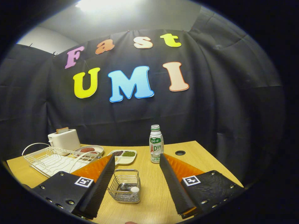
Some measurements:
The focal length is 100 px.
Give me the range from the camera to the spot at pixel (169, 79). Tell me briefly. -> Somewhere near 30.0 in.
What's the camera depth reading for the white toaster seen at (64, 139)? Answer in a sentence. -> The camera is 17.3 in from the white toaster seen at (64, 139).
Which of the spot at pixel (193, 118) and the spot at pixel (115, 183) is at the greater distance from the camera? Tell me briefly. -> The spot at pixel (193, 118) is more distant.
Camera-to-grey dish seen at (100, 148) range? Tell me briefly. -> Somewhere near 21.8 in.
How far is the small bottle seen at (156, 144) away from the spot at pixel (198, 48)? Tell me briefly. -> That's roughly 40.4 in.
